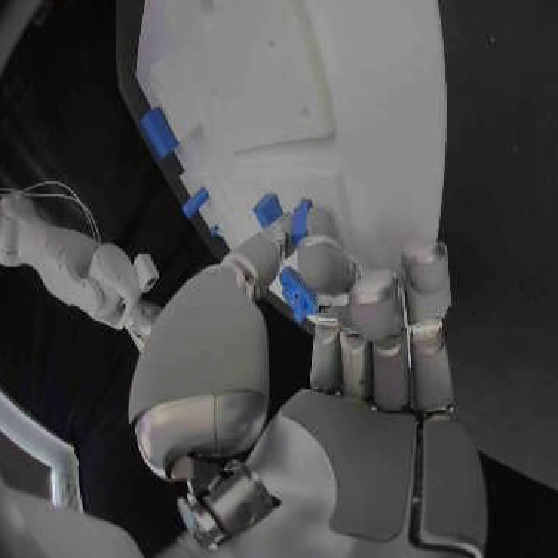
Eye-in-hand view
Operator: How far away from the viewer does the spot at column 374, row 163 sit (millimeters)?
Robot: 96 millimeters
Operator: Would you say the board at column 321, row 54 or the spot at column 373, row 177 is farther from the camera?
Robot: The spot at column 373, row 177
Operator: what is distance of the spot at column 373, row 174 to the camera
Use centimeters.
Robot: 10.0 centimeters
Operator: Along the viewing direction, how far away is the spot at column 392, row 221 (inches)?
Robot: 4.3 inches
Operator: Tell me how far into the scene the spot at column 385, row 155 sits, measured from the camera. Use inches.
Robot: 3.5 inches
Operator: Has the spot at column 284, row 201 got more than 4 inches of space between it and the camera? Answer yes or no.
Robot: Yes
